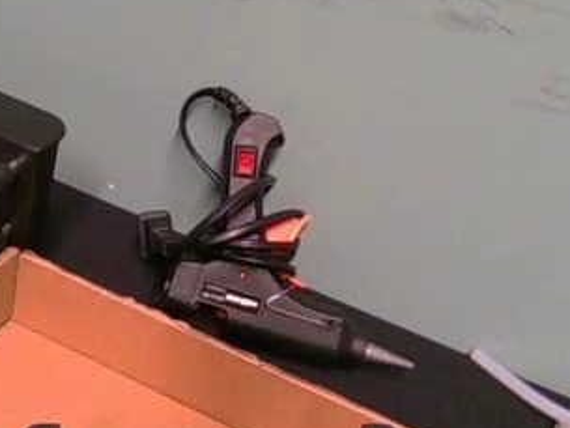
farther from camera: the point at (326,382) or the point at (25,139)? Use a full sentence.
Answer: Of the point at (326,382) and the point at (25,139), the one farther from the camera is the point at (326,382).
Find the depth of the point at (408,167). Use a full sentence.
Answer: From the viewpoint of this photo, the point at (408,167) is 14.2 inches away.
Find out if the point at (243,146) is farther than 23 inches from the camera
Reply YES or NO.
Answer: NO
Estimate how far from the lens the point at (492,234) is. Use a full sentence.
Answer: Measured from the camera, the point at (492,234) is 14.4 inches away.
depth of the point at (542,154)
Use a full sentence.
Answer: The distance from the camera to the point at (542,154) is 13.5 inches.
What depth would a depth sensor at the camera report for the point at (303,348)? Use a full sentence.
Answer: From the lens, the point at (303,348) is about 13.8 inches away.
